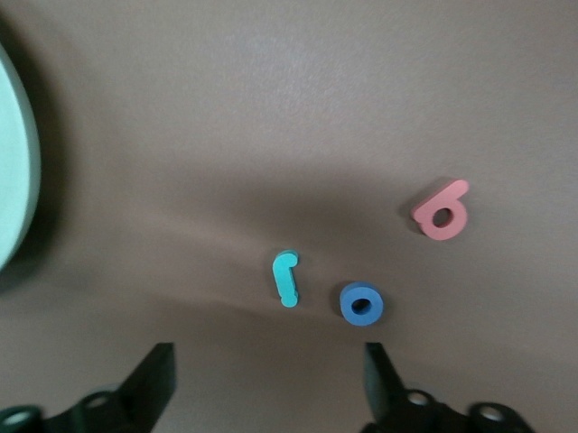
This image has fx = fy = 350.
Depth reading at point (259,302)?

21 cm or so.

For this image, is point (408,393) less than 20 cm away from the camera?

Yes.

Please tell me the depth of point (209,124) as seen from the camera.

Around 19 cm.

